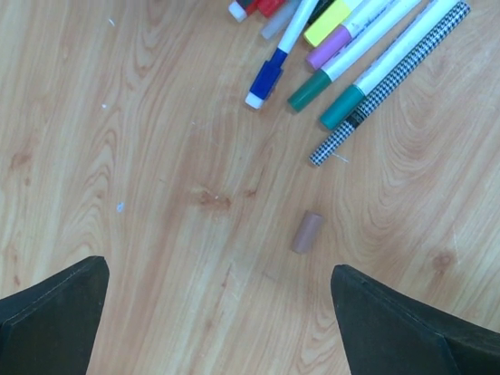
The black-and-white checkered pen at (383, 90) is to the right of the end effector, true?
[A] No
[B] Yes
[B]
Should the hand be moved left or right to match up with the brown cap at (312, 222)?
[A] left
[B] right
[B]
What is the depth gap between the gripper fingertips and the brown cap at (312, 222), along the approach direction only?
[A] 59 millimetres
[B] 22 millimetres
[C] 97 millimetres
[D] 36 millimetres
[C]
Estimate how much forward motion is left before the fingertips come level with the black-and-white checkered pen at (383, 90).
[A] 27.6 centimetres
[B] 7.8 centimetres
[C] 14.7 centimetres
[C]
